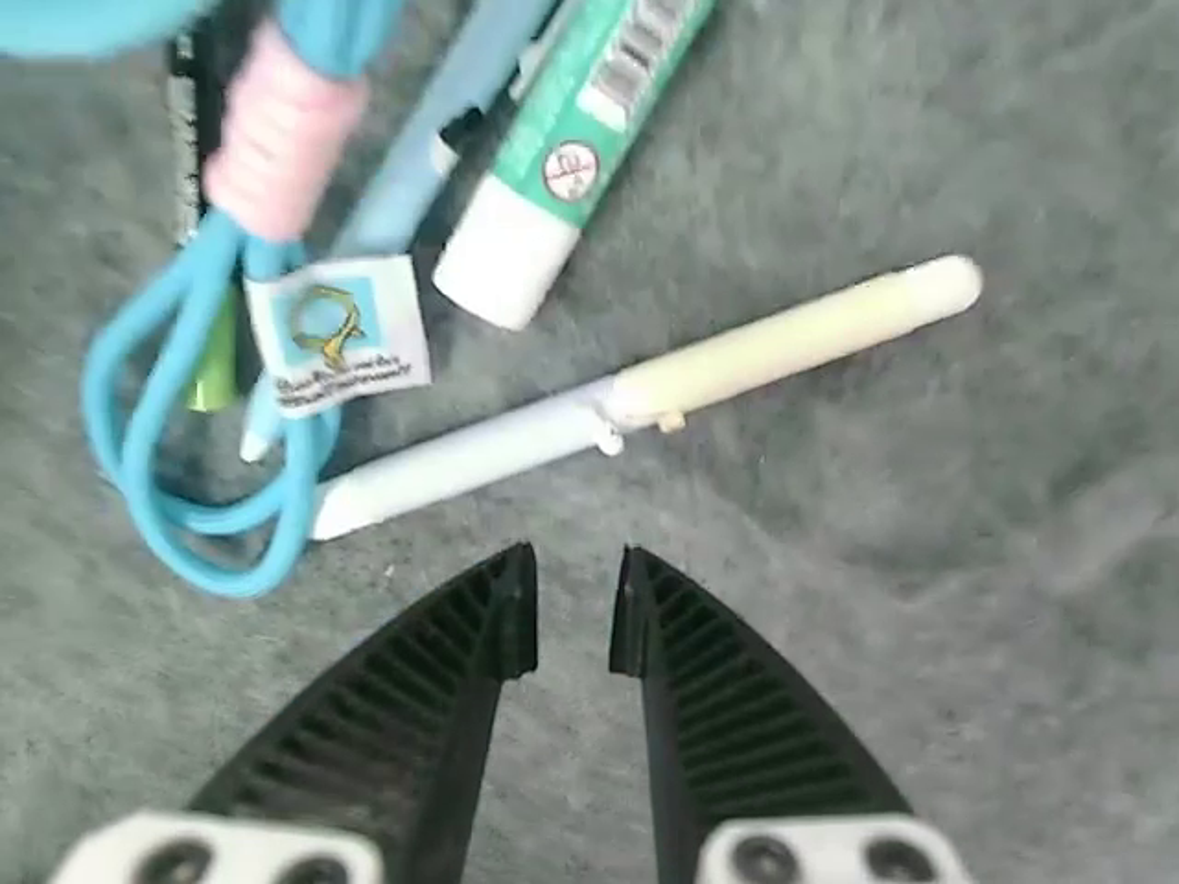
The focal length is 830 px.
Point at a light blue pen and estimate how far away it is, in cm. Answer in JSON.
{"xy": [461, 109], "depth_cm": 14.6}
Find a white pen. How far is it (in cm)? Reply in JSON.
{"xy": [647, 396], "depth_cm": 16.2}
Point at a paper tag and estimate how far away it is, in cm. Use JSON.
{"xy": [332, 330], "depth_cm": 14.9}
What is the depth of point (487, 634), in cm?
11.0
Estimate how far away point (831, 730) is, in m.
0.093
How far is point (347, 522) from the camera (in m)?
0.170
